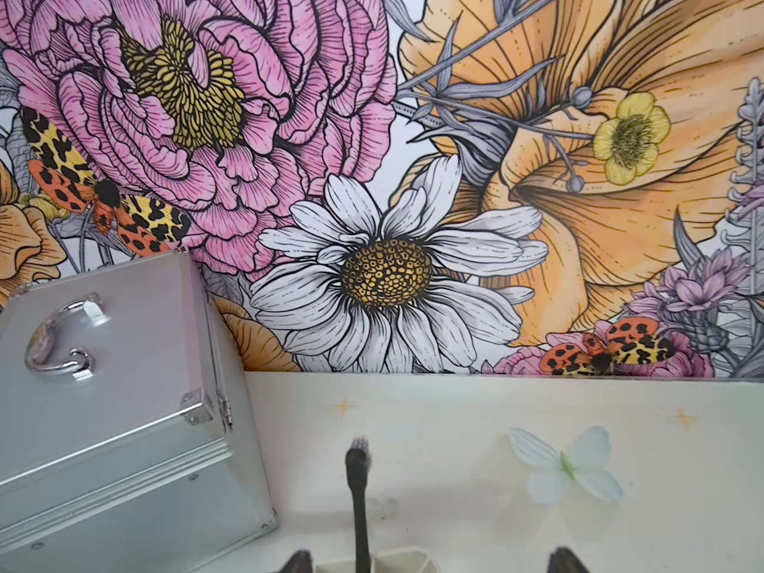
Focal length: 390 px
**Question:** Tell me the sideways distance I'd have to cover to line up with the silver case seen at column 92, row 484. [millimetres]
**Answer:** left 218 mm

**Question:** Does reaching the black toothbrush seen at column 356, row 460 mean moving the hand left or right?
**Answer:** left

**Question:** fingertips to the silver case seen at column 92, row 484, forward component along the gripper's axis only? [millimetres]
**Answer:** 122 mm

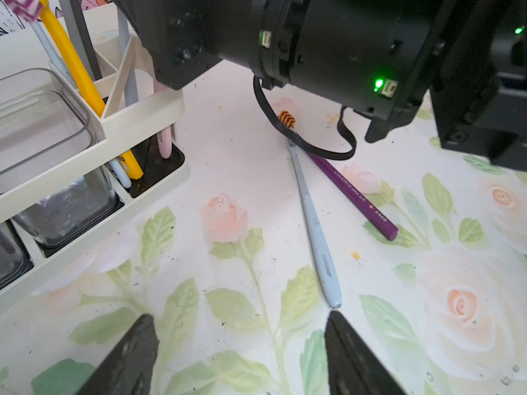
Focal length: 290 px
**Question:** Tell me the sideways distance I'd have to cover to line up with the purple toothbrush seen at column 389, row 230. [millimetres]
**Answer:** right 144 mm

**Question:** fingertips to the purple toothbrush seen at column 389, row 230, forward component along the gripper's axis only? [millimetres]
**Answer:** 162 mm

